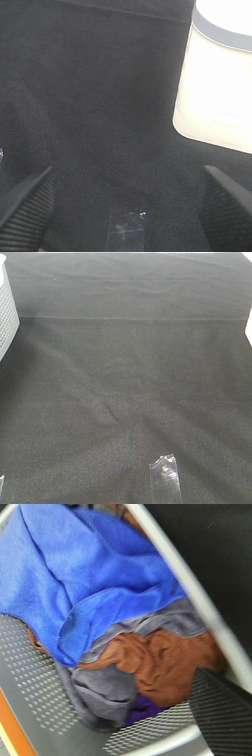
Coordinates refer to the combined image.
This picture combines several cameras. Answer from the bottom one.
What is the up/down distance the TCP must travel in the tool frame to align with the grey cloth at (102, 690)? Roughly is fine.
16 cm down
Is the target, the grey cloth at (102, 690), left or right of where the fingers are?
Right
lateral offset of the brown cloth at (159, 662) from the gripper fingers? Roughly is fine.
10 cm to the right
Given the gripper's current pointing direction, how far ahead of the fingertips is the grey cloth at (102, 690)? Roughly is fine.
22 cm
